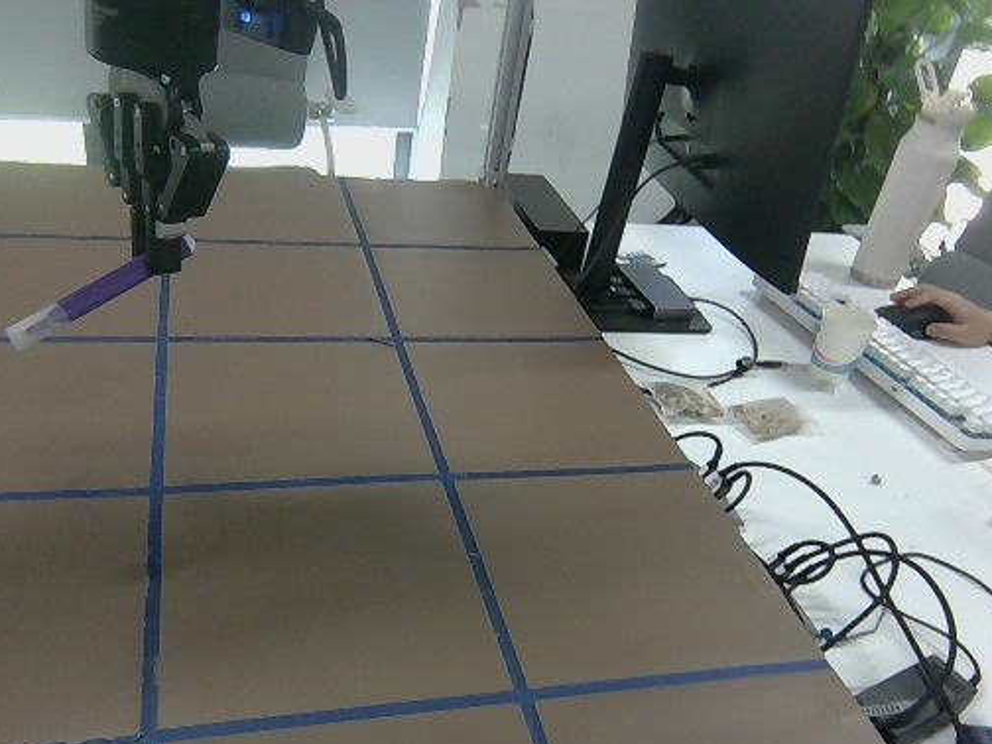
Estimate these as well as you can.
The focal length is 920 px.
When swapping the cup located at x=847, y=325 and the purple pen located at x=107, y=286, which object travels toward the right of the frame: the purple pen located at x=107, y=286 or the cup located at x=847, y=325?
the purple pen
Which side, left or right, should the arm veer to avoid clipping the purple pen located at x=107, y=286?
right
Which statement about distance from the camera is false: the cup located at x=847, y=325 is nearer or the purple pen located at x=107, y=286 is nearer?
the cup is nearer
